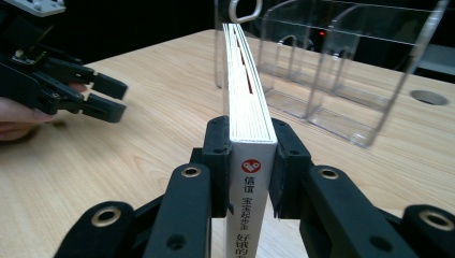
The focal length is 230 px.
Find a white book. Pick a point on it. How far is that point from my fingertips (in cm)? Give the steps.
Where the fingertips would meet: at (245, 142), depth ≈ 11.2 cm
White book: at (251, 131), depth ≈ 8.5 cm
Forward = object depth − fingertip depth = 8.5 − 11.2 = -2.7 cm
Right of the fingertips ≈ 0.0 cm
Down from the fingertips ≈ -0.6 cm
Distance = √(forward² + right² + down²) = √((-2.7)² + 0.0² + (-0.6)²) = 2.8 cm
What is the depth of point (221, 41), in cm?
34.4
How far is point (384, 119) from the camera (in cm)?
24.7
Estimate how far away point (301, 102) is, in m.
0.348
